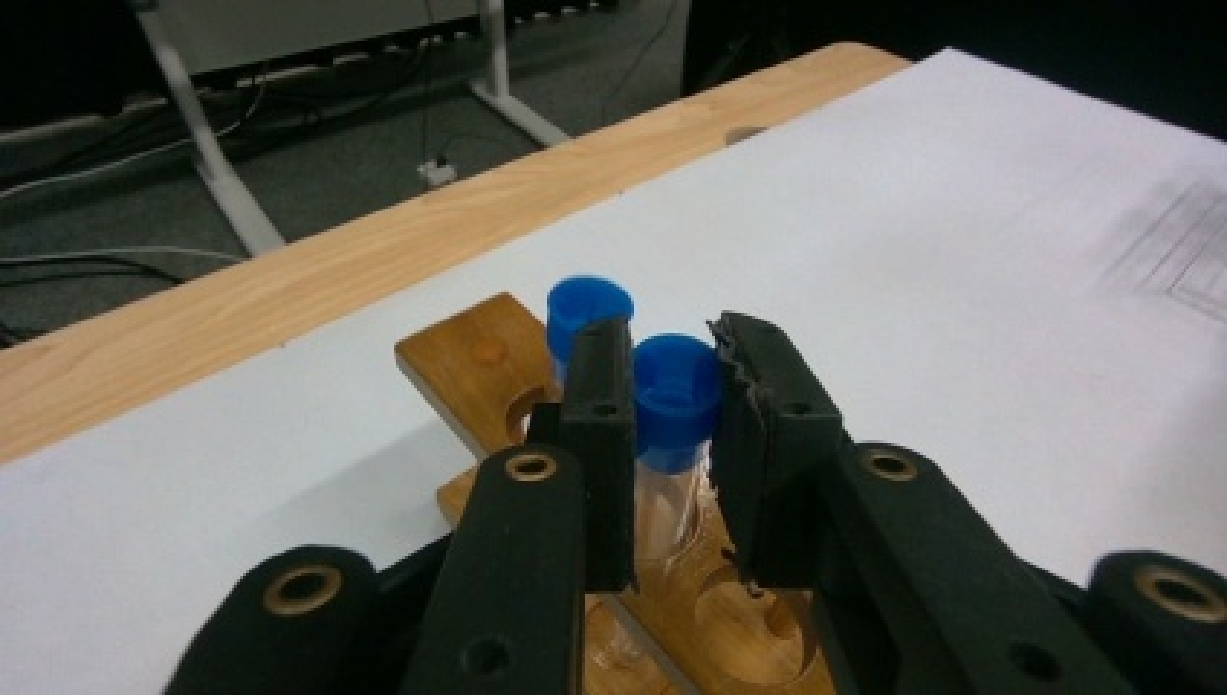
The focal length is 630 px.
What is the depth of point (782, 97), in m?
0.52
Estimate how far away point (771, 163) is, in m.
0.41
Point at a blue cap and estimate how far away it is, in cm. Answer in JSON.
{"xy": [675, 357], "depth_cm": 9.6}
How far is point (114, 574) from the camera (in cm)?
20.0
